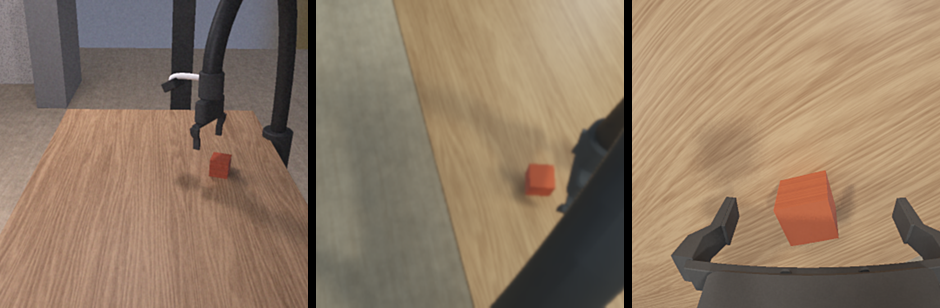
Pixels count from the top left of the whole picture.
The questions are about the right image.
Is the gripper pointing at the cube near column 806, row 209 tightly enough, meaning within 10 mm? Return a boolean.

False

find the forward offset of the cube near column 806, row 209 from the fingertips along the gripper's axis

29 mm.

